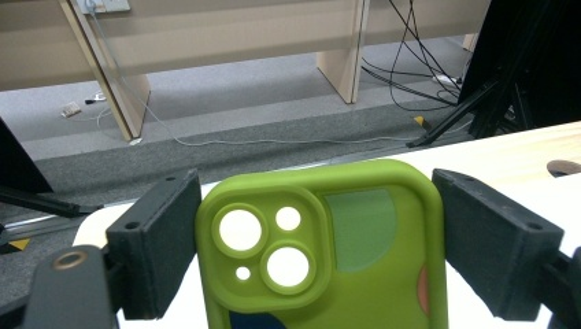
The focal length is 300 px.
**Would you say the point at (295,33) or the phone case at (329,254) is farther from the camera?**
point at (295,33)

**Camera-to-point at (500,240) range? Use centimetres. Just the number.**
7.1

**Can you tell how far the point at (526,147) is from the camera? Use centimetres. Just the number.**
37.9

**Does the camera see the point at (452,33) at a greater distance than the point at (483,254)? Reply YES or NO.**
YES.

